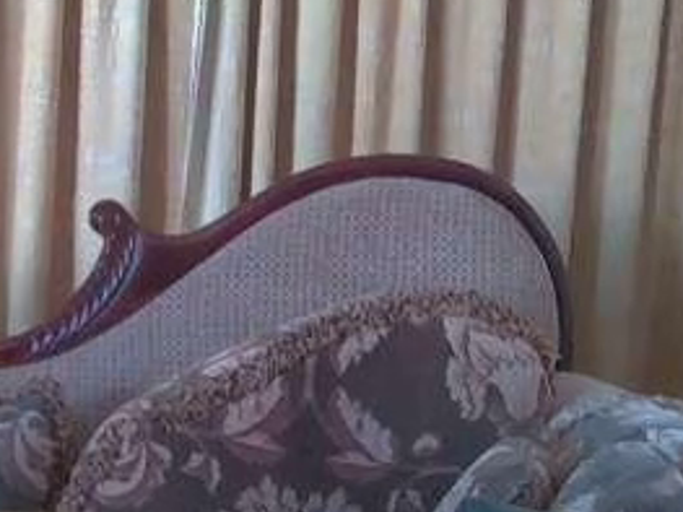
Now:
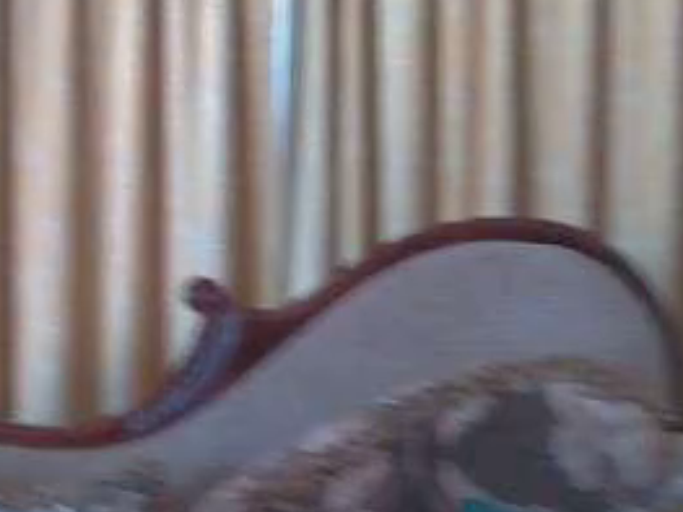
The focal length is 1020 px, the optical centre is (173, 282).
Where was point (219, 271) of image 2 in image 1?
[127, 196]
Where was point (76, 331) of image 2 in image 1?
out of view
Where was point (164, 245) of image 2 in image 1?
[73, 169]
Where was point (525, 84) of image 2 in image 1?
[440, 27]
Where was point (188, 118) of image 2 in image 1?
[103, 41]
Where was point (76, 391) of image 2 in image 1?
out of view
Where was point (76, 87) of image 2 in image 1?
out of view
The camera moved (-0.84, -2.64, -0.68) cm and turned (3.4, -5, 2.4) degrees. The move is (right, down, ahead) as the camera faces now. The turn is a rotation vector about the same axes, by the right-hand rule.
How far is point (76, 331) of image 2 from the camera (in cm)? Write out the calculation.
Match in image 1: out of view, so can't triangulate
Estimated depth ≈ 231.6 cm
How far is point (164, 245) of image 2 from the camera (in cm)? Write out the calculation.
Match in image 1: (73, 169)
Lens distortion: small
Without the rotation = (73, 169) rotated by (-3.4, 5, -2.4) degrees = (159, 233)
Parallax in y = 233 - 245 = -12 px
Pixels from centre = 233 - 282 = -49 px
Depth = (focal length × move down - pixels from centre × move ahead) / parallax = (1020 × (-2.64) - (-49) × (-0.68)) / (-12) = (-2692.8 - 33.32) / (-12) = -2726.12 / (-12) = 227.2 cm
